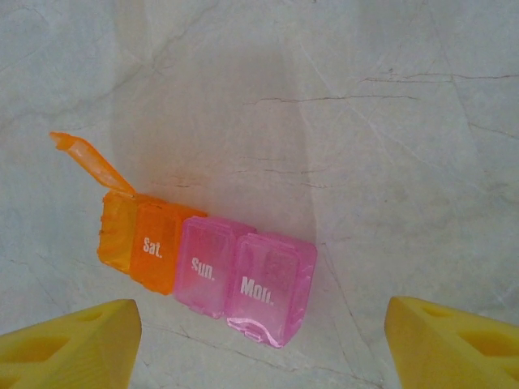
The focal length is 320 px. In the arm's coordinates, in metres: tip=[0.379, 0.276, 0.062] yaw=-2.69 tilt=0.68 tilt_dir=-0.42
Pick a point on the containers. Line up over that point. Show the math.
Containers: pixel (212, 262)
Spot straight below the gripper: (292, 295)
Error right in the image ≈ -0.035 m
Error up in the image ≈ 0.009 m
Image right, in the arm's axes = (cos(yaw), sin(yaw)) = (cos(-2.69), sin(-2.69)) = (-0.900, -0.436)
Image up, in the arm's axes = (-sin(yaw), cos(yaw)) = (0.436, -0.900)
Move = error right · image right + error up · image up = -0.035 · (-0.900, -0.436) + 0.009 · (0.436, -0.900) = (0.035, 0.007) m
Target = tip + move = (0.379, 0.276) + (0.035, 0.007) = (0.414, 0.283) m
Distance to move = √(0.035² + 0.007²) = 0.036 m
Already lined up (within 0.02 m)? 0.036 ≥ 0.02, so no
